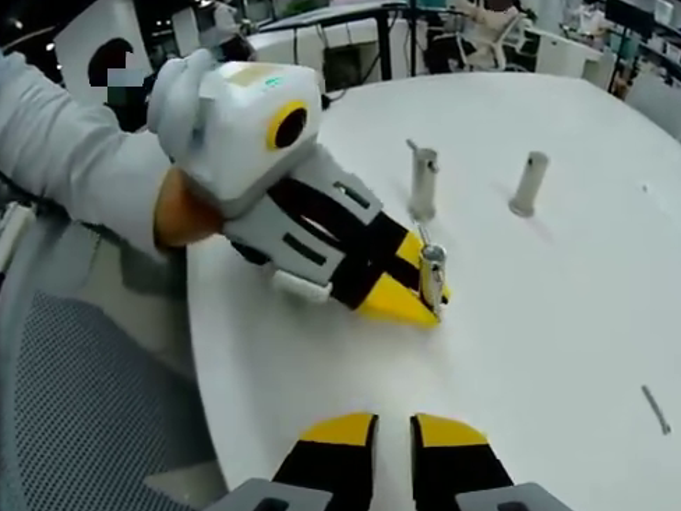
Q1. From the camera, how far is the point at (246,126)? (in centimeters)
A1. 10.8 centimeters

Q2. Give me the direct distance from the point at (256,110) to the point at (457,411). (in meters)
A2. 0.188 meters

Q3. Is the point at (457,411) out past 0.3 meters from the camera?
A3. No

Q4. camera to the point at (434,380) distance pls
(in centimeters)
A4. 16.4 centimeters

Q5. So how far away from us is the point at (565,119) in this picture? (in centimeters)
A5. 38.6 centimeters

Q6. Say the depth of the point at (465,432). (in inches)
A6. 3.1 inches

